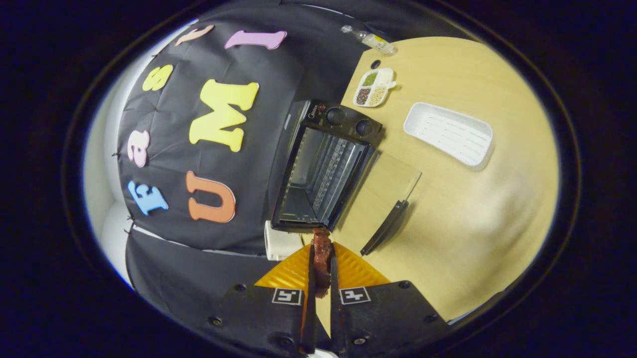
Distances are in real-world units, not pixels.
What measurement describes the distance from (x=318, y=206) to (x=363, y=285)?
0.395 metres

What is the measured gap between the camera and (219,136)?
58.2cm

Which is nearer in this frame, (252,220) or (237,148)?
(237,148)

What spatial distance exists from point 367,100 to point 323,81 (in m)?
0.324

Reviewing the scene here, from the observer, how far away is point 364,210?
370 millimetres

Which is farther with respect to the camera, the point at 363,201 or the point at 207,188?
the point at 207,188

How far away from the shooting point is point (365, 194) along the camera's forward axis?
0.380 metres

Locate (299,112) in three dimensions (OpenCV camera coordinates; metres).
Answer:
(-0.049, -0.165, 0.299)

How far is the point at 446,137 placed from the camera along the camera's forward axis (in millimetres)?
196

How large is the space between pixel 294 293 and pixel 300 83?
2.484 ft

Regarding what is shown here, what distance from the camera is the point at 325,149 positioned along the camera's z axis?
1.658ft

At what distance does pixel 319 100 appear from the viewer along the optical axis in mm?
266

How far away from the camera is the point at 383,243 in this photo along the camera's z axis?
291 mm

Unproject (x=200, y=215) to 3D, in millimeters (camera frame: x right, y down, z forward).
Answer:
(-690, 215, 682)

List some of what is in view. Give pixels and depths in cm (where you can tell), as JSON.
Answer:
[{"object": "clear bottle", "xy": [371, 40]}, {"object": "wooden table", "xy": [472, 209]}, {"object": "black toaster oven", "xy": [325, 164], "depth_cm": 48.4}, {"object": "white tray", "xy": [450, 134], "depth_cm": 18.9}]

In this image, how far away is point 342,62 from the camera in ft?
1.803

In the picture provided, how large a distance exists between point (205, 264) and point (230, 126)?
3.045ft

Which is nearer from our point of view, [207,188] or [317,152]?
[317,152]
